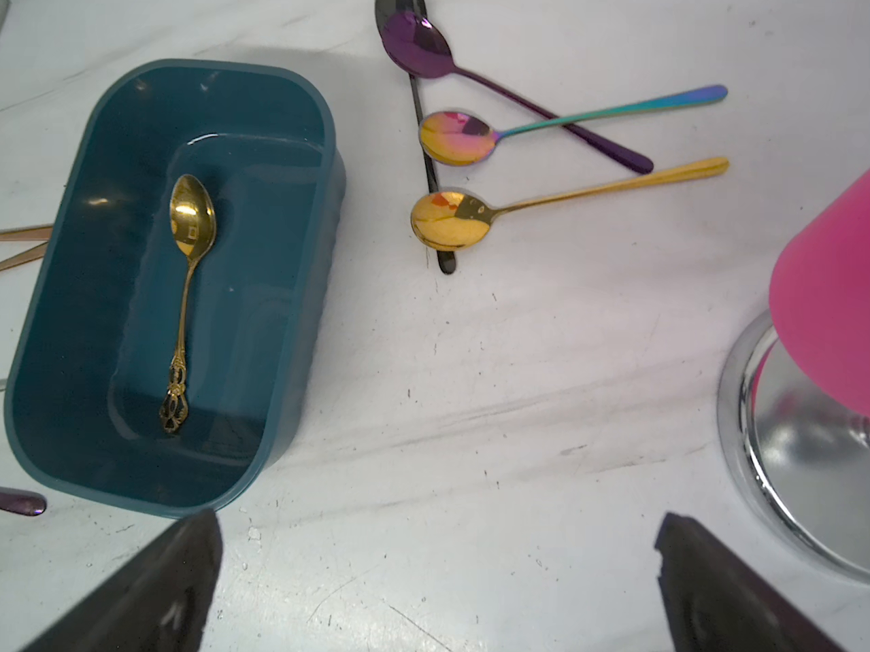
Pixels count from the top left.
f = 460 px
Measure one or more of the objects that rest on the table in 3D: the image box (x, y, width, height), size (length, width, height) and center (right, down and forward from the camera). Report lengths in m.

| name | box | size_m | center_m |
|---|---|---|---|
| teal plastic container | [5, 61, 341, 456] | [0.244, 0.175, 0.064] | [-0.143, -0.031, 0.292] |

